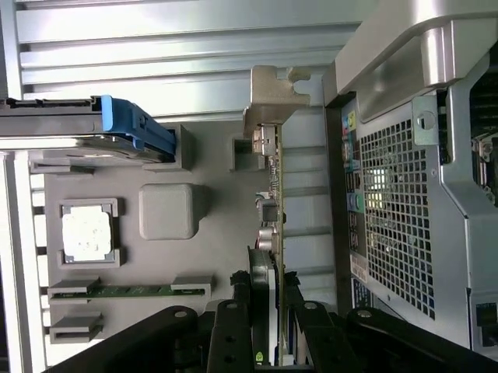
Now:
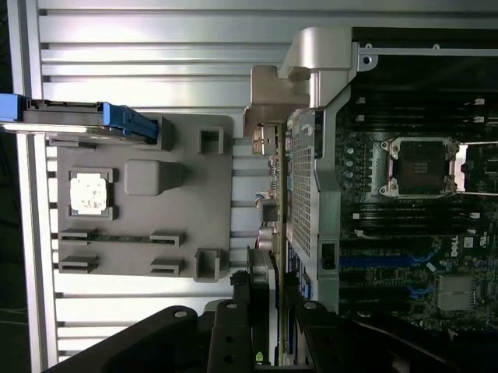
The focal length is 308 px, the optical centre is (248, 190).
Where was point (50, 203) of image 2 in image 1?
[37, 247]
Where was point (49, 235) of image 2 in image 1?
[37, 290]
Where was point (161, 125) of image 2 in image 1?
[180, 136]
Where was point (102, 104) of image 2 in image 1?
[99, 99]
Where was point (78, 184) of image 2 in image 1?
[72, 221]
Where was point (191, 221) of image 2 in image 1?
[223, 260]
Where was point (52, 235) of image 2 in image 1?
[41, 289]
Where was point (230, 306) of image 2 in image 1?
on the gripper
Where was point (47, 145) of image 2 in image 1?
[30, 173]
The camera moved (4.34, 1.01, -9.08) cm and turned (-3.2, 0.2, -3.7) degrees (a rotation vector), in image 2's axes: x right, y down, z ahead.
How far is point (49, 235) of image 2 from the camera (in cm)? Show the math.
Same point in image 1: (37, 290)
Lens distortion: small
With the camera's turn undone = (37, 290) rotated by (3.2, -0.2, 3.7) degrees = (33, 258)
Disparity in y = 258 − 235 = 23 px
Pixels from centre = 258 − 190 = 68 px
Depth = (focal length × move down − pixels from centre × move ahead) ÷ disparity = (308 × 1.01 − 68 × (-9.08)) ÷ 23 = (311.08 − (-617.44)) ÷ 23 = 928.52 ÷ 23 = 40.4 cm
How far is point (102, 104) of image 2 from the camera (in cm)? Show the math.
Same point in image 1: (99, 99)
Lens distortion: small
With the camera's turn undone = (99, 99) rotated by (3.2, -0.2, 3.7) degrees = (102, 70)
Disparity in y = 70 − 104 = -34 px
Pixels from centre = 70 − 190 = -120 px
Depth = (focal length × move down − pixels from centre × move ahead) ÷ disparity = (308 × 1.01 − (-120) × (-9.08)) ÷ (-34) = (311.08 − 1089.6) ÷ (-34) = -778.52 ÷ (-34) = 22.9 cm
